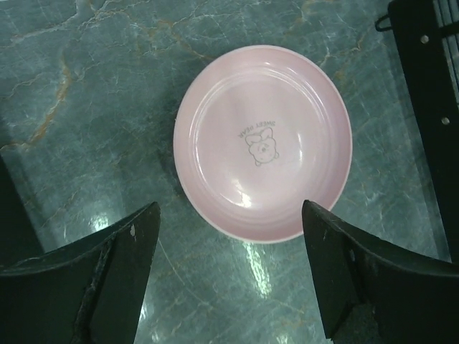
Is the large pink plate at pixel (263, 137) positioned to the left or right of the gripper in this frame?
right
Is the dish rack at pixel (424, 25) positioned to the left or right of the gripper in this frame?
right
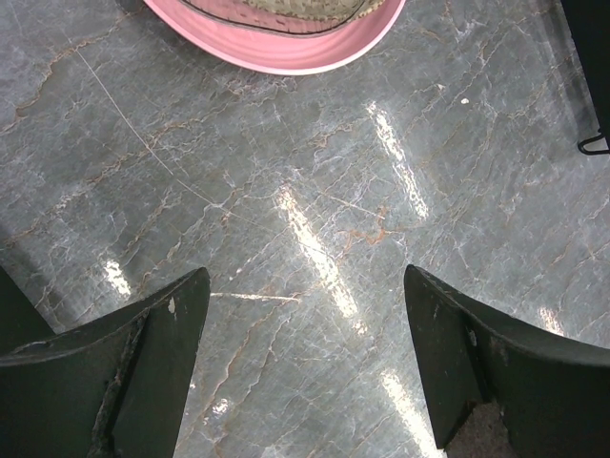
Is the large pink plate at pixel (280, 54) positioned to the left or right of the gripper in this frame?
left
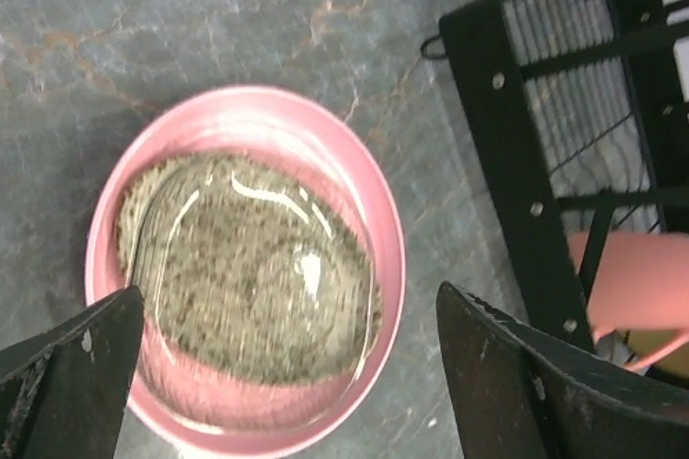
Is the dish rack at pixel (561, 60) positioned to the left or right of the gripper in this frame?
right
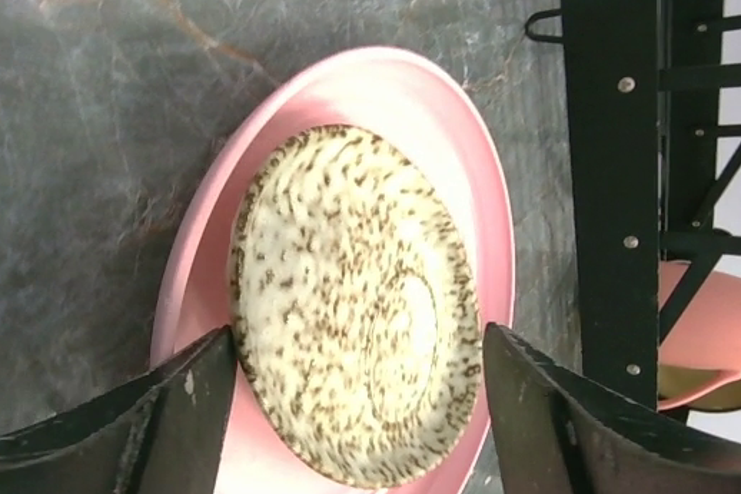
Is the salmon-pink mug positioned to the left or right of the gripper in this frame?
right
